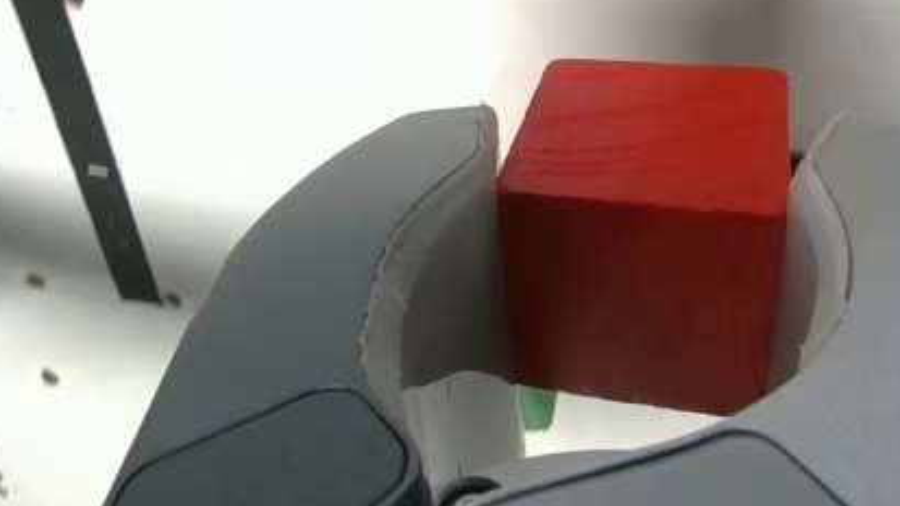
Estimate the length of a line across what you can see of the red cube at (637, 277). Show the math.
Actual size ≈ 5.4 cm
Endpoints: (630, 399), (650, 64)
Apparent size = √((650 − 630)² + (399 − 64)²) = 336 px
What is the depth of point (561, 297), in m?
0.120
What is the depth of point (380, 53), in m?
0.268
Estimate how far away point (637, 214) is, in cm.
11.1
